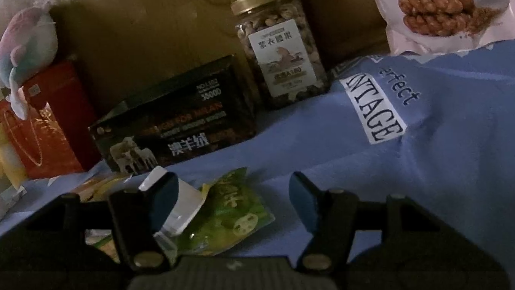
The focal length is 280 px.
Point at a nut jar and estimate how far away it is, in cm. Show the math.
Position in the image: (272, 28)
Edge pixels: (247, 58), (311, 34)
Size in pixels = √((311 - 247)² + (58 - 34)²) = 68 px
Real size ≈ 8.7 cm
Distance = focal length · real size / size in pixels = 280 · 8.7 / 68 = 35.8 cm
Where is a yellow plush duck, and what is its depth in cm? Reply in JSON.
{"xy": [6, 162], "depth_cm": 49.1}
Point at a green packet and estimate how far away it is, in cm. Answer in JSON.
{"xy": [232, 212], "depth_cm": 18.6}
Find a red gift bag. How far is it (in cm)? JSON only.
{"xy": [52, 143], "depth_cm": 43.5}
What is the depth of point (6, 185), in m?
0.506
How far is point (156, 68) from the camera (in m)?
0.483
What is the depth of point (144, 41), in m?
0.466
